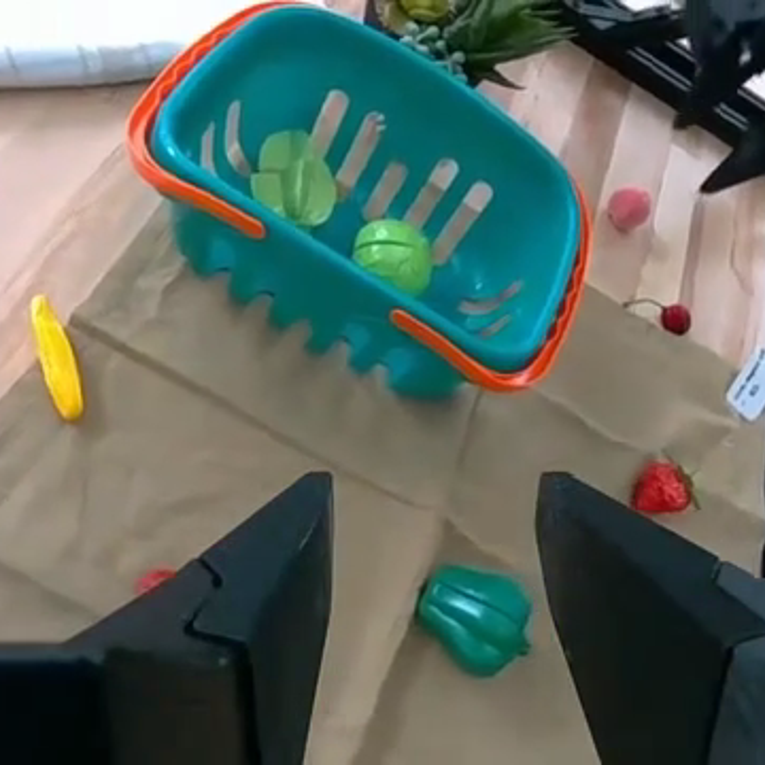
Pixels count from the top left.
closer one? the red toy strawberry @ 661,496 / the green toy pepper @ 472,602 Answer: Looks like the green toy pepper.
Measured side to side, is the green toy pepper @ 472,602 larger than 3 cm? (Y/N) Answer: Y.
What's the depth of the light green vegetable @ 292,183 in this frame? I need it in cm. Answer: I'd say 39.4 cm.
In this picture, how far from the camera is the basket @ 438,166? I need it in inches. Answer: Depth: 16.9 in.
